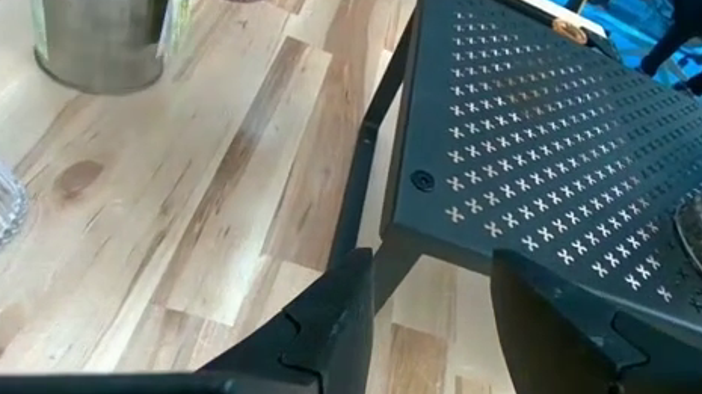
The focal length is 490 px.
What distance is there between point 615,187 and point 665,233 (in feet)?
0.10

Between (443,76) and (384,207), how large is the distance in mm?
89

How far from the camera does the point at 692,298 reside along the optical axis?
0.19 metres

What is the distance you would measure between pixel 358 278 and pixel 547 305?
1.27 inches

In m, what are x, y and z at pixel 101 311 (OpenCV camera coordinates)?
(-0.120, 0.056, 0.250)

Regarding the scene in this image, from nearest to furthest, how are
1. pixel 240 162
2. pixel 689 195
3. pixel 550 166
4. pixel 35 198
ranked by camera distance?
pixel 550 166, pixel 689 195, pixel 35 198, pixel 240 162

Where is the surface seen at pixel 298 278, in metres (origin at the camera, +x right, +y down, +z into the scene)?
(-0.030, 0.048, 0.296)

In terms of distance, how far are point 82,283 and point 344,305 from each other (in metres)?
0.22

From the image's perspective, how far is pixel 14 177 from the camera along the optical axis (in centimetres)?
27.2

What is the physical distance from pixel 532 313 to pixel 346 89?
0.37m

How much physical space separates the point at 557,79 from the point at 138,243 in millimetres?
255

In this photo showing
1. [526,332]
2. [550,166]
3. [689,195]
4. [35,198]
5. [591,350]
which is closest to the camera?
[591,350]

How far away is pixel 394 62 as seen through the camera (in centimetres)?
35.1

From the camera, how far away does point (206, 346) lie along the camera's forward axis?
0.839ft

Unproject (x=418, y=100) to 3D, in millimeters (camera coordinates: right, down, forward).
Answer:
(30, -42, 213)

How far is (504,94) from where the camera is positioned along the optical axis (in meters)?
0.24

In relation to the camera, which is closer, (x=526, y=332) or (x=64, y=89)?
(x=526, y=332)

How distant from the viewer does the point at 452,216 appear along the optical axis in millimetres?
175

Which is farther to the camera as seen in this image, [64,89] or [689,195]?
[64,89]

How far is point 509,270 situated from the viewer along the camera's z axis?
9.0cm

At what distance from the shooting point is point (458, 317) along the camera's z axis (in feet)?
1.04

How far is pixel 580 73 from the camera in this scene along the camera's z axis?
0.971ft

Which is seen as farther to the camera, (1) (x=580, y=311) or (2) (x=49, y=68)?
(2) (x=49, y=68)
